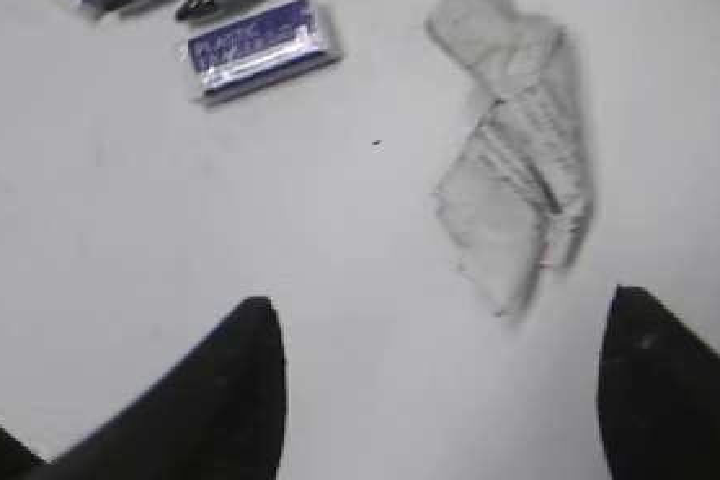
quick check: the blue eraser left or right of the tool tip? left
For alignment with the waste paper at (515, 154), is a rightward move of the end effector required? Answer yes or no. yes
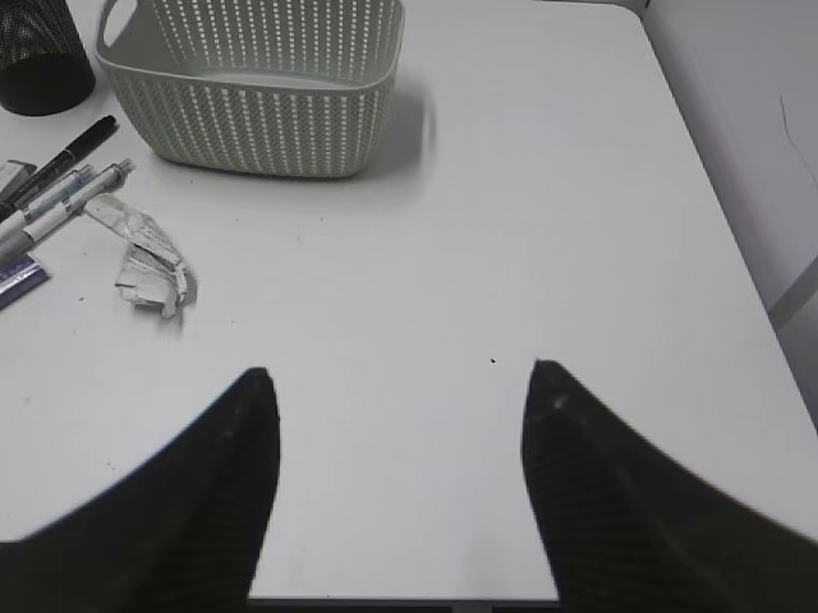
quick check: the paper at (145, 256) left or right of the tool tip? left
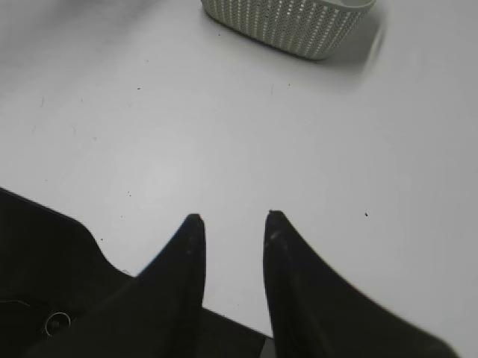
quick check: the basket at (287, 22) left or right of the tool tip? right
